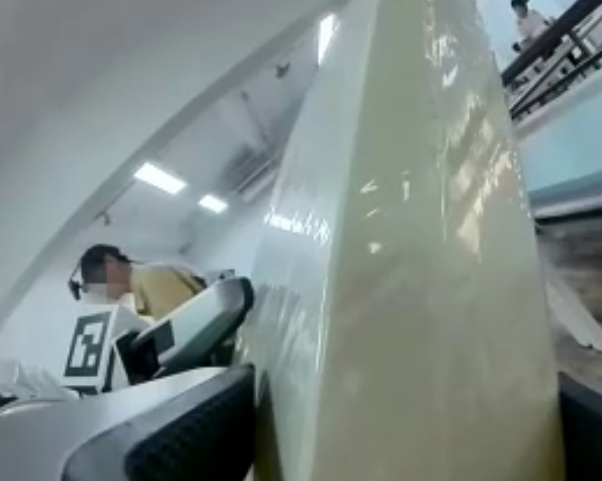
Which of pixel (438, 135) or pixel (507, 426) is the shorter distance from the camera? Pixel (507, 426).
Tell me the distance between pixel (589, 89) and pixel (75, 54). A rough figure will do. 2.83m.
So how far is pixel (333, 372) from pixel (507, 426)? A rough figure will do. 0.05m.
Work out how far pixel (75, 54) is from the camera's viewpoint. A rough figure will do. 2.02m.
